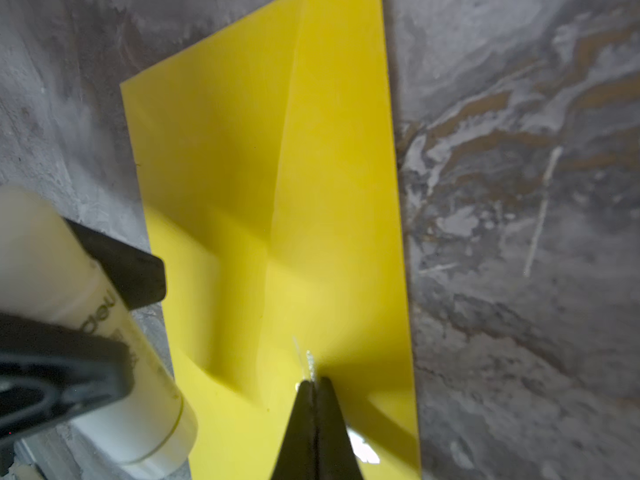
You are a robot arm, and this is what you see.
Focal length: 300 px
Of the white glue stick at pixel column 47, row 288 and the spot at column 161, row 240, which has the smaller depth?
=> The white glue stick at pixel column 47, row 288
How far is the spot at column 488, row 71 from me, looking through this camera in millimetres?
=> 62 mm
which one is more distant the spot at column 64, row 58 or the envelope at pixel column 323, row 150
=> The spot at column 64, row 58
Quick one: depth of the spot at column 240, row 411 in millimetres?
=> 122 mm
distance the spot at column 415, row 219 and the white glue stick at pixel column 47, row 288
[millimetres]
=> 81 mm
